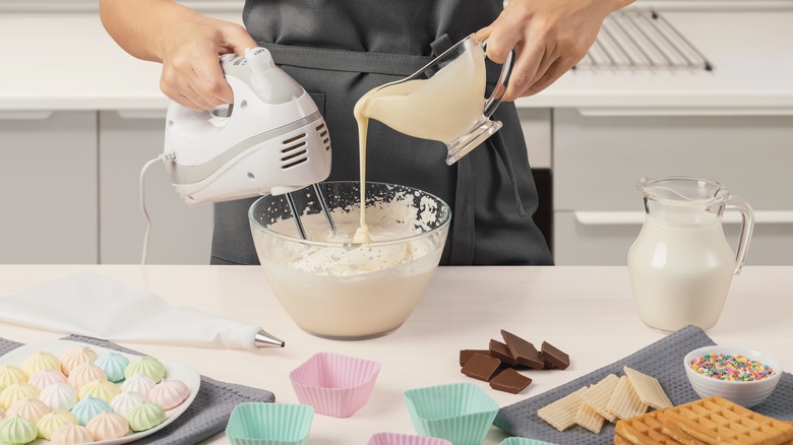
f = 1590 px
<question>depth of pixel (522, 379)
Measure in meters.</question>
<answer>1.6 m</answer>
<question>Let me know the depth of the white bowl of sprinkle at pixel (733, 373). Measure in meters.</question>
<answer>1.5 m</answer>
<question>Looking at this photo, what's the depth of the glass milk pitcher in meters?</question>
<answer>1.6 m</answer>
